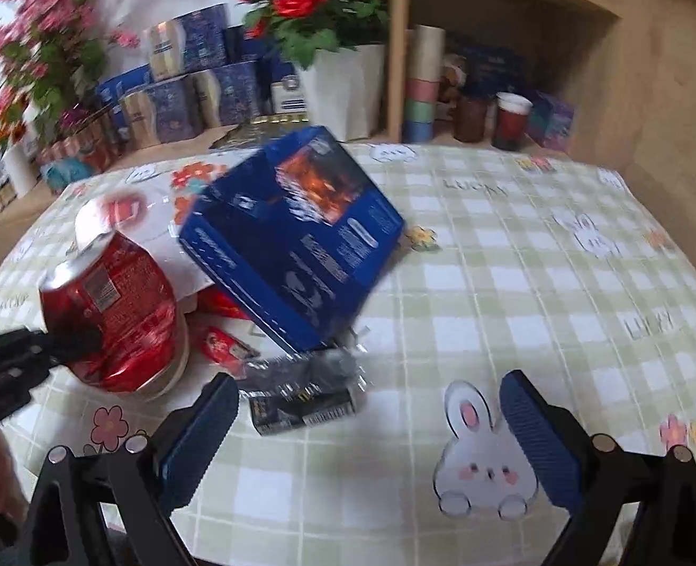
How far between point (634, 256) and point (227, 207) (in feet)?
1.520

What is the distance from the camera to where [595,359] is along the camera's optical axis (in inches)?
8.33

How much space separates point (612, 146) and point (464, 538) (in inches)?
28.41

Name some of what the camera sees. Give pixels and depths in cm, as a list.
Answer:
- blue box [291, 242]: 23.6 cm
- small black wrapper [301, 396]: 18.9 cm
- red wrapper [227, 348]: 22.9 cm

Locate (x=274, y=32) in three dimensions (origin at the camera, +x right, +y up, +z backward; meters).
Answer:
(-0.132, 0.420, -0.420)

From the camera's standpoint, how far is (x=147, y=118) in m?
0.650

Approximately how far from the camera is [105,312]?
148 millimetres

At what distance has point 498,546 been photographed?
0.425ft

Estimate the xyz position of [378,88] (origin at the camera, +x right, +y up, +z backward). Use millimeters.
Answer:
(51, 363, -529)

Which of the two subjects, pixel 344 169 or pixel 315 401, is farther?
pixel 344 169

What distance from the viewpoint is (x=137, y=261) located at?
170 mm

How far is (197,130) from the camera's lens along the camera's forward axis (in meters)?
0.701

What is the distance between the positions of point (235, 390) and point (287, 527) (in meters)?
0.111

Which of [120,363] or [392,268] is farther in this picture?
[392,268]

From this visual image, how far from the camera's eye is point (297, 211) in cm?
24.8

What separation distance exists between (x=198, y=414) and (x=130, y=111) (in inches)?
35.99

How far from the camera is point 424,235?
0.330m

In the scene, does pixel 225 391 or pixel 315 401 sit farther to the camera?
pixel 315 401
